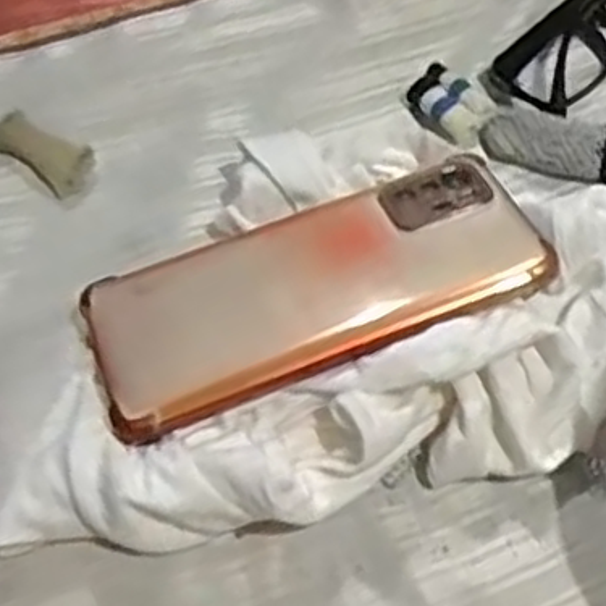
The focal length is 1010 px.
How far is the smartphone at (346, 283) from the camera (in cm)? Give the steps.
Edges: (97, 374), (532, 222)
Real span across the view ≈ 16.6 cm
Span in pixels = √((532 − 97)² + (374 − 222)²) = 461 px
Depth = focal length × real span ÷ span in pixels = 1010 × 16.6 ÷ 461 = 36.4 cm
